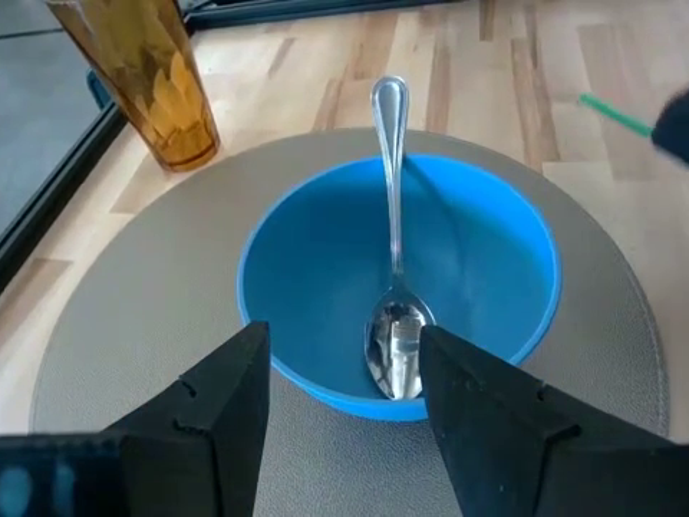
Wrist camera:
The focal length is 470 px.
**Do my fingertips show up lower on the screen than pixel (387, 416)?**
No

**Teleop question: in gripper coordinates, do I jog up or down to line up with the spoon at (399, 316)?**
Down

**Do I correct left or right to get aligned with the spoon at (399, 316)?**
Right

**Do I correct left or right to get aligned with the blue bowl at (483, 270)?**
Right

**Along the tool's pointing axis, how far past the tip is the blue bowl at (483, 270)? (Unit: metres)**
~0.146 metres

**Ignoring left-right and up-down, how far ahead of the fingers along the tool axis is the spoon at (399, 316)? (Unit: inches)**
~5.0 inches

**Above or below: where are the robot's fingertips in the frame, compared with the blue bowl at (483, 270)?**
Below

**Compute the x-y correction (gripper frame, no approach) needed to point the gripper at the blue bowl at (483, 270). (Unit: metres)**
Right: 0.088 metres, down: 0.037 metres

